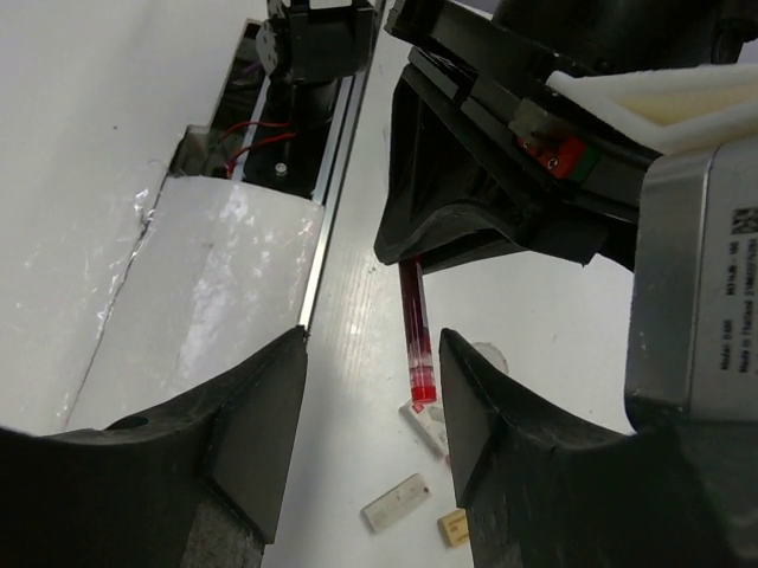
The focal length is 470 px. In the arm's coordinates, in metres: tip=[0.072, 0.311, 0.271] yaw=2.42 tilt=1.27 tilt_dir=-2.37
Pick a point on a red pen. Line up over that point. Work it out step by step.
Red pen: pixel (411, 284)
Where the gripper would land: (305, 419)
Gap right in the image ≈ 0.022 m
Gap up in the image ≈ 0.031 m
Image right, in the arm's axes = (cos(yaw), sin(yaw)) = (cos(2.42), sin(2.42)) = (-0.751, 0.661)
Image up, in the arm's axes = (-sin(yaw), cos(yaw)) = (-0.661, -0.751)
Move = gap right × image right + gap up × image up = 0.022 × (-0.751, 0.661) + 0.031 × (-0.661, -0.751) = (-0.037, -0.009) m
Goal = tip + move = (0.072, 0.311) + (-0.037, -0.009) = (0.035, 0.302) m
Length of the move = √((-0.037)² + (-0.009)²) = 0.038 m
Lined up before the move (within 0.02 m)? 0.038 ≥ 0.02, so no
